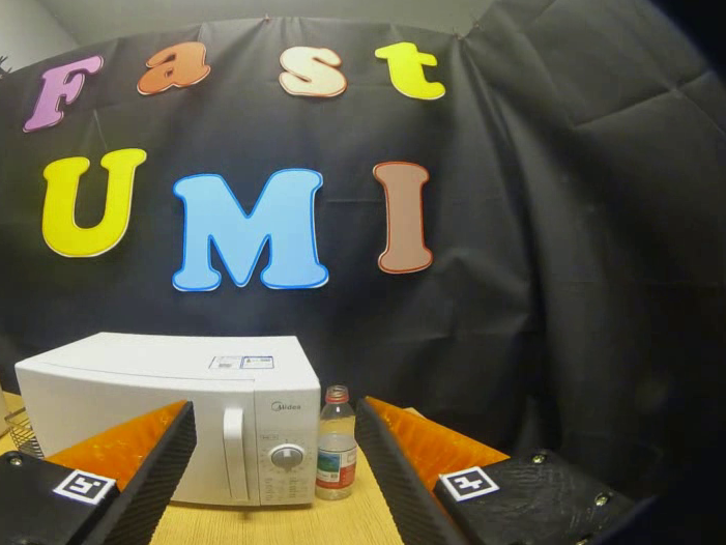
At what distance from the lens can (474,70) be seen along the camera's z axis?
829mm

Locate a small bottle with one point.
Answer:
(337, 459)

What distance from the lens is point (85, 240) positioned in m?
0.596

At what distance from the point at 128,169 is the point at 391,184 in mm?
637

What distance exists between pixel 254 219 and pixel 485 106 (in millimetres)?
733

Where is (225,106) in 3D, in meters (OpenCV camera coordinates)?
(-0.318, -0.483, 0.702)

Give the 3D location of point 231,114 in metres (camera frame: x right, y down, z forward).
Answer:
(-0.300, -0.451, 0.705)

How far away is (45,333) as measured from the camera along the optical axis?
54.2 centimetres

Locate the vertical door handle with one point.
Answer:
[235,454]

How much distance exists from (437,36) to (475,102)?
346mm

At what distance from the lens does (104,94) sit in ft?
2.044

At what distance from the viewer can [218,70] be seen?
2.313 ft

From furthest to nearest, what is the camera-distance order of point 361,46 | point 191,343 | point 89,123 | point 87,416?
point 361,46, point 89,123, point 191,343, point 87,416

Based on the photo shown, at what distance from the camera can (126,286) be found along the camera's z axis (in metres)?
0.622

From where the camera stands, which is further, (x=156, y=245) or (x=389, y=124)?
(x=389, y=124)

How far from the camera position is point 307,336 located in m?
0.712

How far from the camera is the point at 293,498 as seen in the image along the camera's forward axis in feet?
1.090

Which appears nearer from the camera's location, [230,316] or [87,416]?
[87,416]

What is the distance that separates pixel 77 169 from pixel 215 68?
0.492 m
